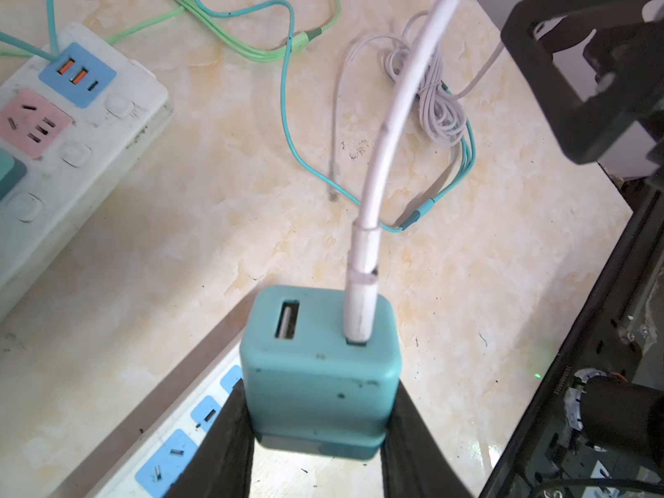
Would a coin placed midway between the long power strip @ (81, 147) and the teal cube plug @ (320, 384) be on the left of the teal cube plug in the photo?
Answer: yes
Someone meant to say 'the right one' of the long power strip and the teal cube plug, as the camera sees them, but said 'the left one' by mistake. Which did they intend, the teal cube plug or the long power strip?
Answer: the teal cube plug
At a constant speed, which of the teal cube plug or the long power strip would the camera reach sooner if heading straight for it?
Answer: the teal cube plug
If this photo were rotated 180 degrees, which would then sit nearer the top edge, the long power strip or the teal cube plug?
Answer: the teal cube plug
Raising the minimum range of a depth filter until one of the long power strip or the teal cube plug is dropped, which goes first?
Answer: the teal cube plug
